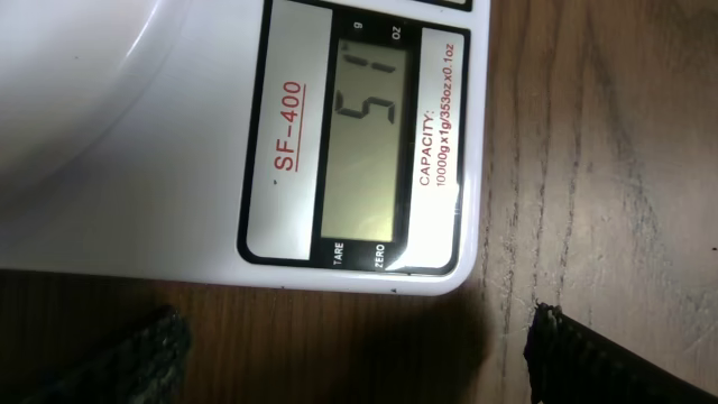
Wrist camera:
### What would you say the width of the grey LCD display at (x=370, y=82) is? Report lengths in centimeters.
1.8 cm

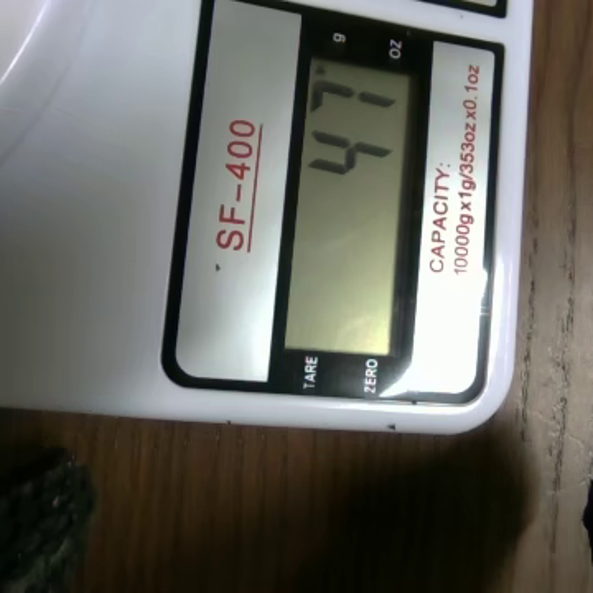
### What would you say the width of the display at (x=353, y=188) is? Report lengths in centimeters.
1.9 cm

